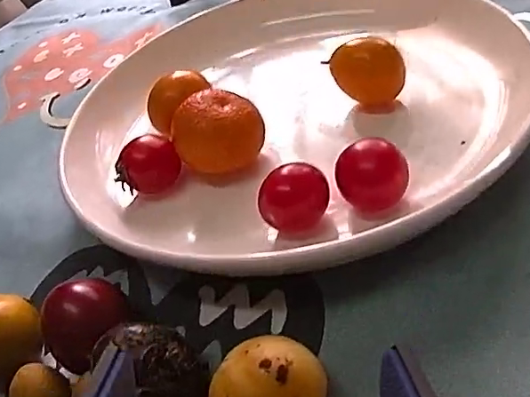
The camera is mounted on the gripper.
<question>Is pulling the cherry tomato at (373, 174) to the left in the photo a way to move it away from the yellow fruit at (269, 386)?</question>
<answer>No</answer>
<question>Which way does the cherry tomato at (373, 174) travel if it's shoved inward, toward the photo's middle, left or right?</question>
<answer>Left</answer>
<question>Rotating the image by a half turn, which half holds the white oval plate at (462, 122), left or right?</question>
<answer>Left</answer>
